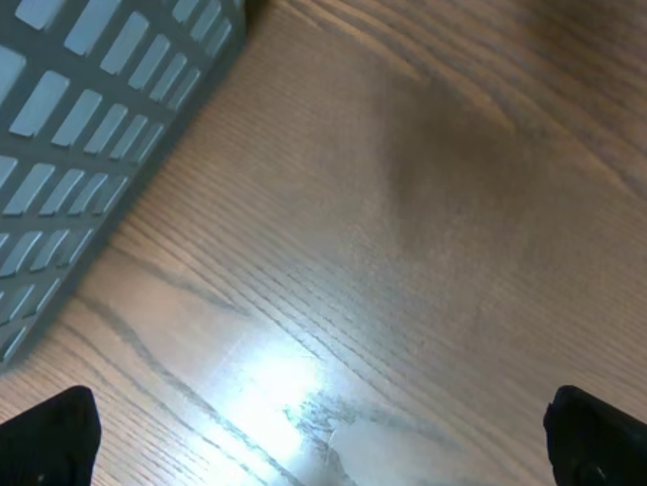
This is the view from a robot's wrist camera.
What's the distance to the point at column 248, row 440 from the camera position, in m? Round it. Use a full sentence.
The range from the camera to the point at column 248, row 440 is 0.30 m.
What's the camera depth reading for the point at column 440, row 101, in m? Round it. Use a full sentence.
From the viewpoint of this photo, the point at column 440, row 101 is 0.29 m away.
Camera-to-point at column 157, row 462 range, in m? Round it. Use a full sentence.
The point at column 157, row 462 is at a depth of 0.31 m.
At what distance from the camera does the point at column 567, row 62 appear, in m? Round it. Use a full sentence.
The camera is separated from the point at column 567, row 62 by 0.28 m.
Could you estimate how far the point at column 471, row 328 is from the camera, in m? Round it. Use a full sentence.
Looking through the camera, the point at column 471, row 328 is about 0.28 m away.
Would you say the point at column 258, row 437 sits under 0.2 m away from the camera? Write 1 for yes and 0 for no.
0
